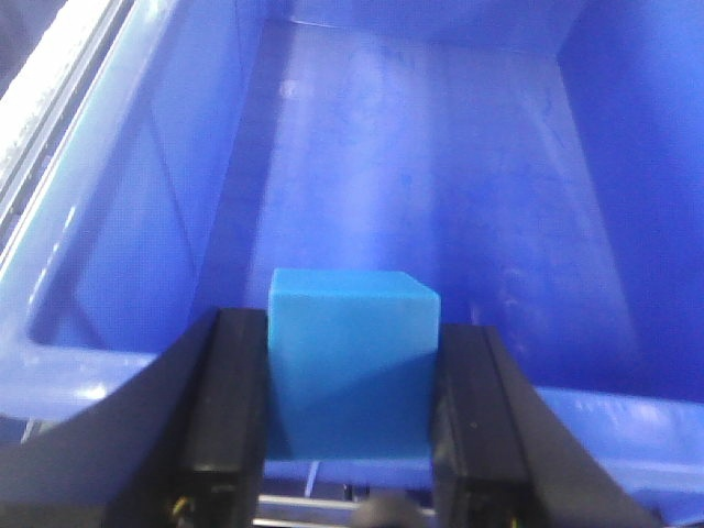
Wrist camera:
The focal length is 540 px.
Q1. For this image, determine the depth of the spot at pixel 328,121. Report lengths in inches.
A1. 18.4 in.

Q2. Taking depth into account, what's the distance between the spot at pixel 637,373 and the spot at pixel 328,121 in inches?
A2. 11.8 in.

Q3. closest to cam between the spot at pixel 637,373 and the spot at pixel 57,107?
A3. The spot at pixel 637,373.

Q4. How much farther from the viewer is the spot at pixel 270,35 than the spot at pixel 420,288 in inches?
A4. 16.6 in.

